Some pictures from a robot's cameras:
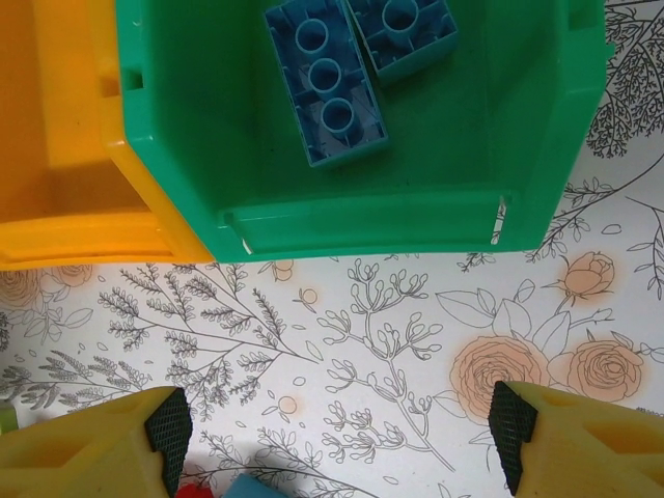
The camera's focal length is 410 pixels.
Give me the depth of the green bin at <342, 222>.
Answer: 13.6 cm
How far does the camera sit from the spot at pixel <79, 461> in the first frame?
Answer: 6.0 cm
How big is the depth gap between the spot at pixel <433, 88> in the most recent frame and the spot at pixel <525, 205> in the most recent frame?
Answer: 4.8 cm
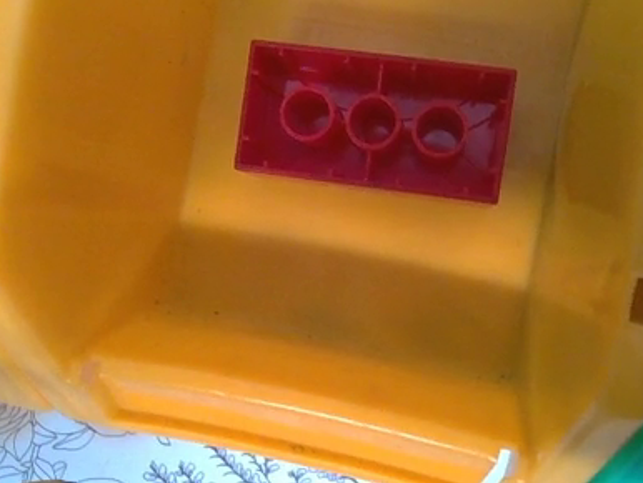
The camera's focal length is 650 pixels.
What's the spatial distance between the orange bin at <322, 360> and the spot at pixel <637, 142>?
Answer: 8.4 cm
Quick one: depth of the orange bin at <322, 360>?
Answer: 15.3 cm
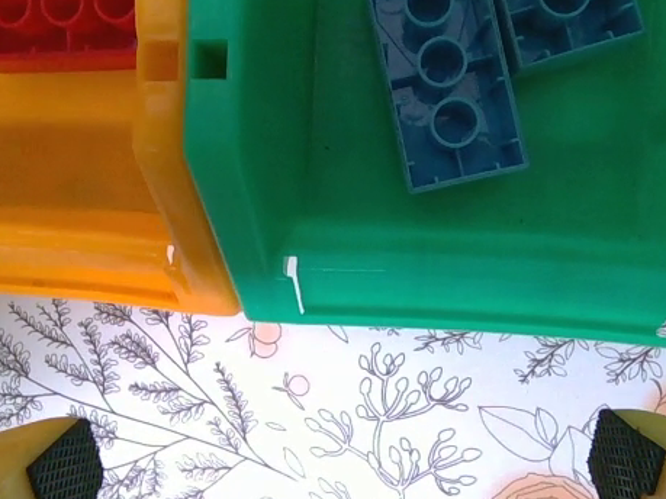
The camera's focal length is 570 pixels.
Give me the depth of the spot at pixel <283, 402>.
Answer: 18.5 cm
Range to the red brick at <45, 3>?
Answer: 15.7 cm
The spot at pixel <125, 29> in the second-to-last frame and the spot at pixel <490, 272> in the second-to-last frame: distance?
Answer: 10.6 cm
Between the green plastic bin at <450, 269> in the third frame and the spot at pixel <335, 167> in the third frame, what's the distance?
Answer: 5.7 cm
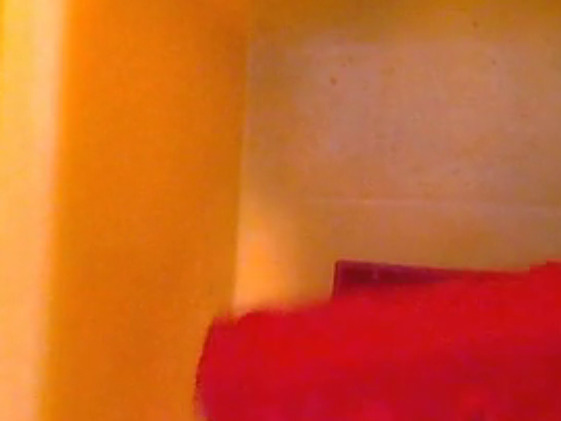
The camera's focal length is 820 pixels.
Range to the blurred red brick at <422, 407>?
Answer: 12.0 cm
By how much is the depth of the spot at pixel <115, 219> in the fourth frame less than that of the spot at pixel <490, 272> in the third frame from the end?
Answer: 4.9 cm
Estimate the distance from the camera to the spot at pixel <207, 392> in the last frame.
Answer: 12.3 cm
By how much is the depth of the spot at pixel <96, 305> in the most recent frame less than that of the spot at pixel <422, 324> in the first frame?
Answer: 6.0 cm
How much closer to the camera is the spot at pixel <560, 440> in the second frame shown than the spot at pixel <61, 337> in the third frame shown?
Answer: 8.1 cm
